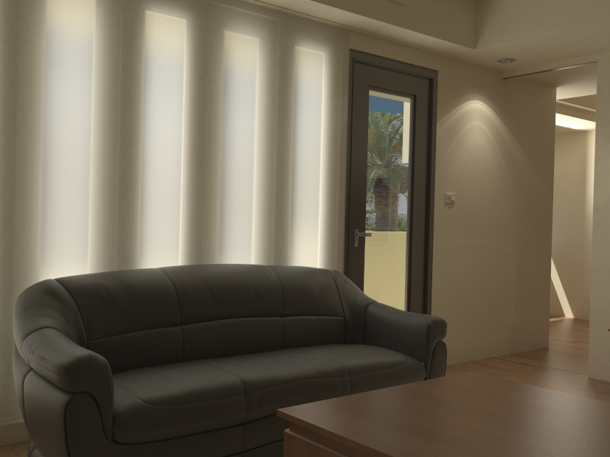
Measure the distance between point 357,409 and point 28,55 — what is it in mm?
2425

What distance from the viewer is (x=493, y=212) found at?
5.95 meters

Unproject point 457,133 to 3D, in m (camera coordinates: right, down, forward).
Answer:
(1.30, -0.82, 5.59)

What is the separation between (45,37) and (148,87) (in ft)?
2.01

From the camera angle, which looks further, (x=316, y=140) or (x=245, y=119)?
(x=316, y=140)

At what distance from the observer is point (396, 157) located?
5208 mm

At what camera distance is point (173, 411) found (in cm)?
277

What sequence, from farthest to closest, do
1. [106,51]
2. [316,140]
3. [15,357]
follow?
[316,140] > [106,51] > [15,357]

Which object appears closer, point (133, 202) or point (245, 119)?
point (133, 202)

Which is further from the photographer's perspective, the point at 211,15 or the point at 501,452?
the point at 211,15

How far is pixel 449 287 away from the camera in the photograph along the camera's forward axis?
558cm

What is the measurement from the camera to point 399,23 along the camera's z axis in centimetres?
468

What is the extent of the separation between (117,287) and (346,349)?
4.33 ft

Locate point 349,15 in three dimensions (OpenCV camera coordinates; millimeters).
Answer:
(301, -1448, 4452)

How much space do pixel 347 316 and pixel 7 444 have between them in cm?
207

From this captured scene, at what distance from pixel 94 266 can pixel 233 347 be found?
0.89 metres

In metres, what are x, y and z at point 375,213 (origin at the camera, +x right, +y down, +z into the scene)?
(0.54, -0.12, 5.07)

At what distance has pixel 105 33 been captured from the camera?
3.61 m

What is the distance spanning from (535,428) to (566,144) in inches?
291

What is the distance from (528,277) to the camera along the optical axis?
6.33m

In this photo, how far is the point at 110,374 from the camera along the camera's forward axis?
8.55ft

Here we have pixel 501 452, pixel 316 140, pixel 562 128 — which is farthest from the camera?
pixel 562 128

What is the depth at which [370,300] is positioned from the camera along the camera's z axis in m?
4.31
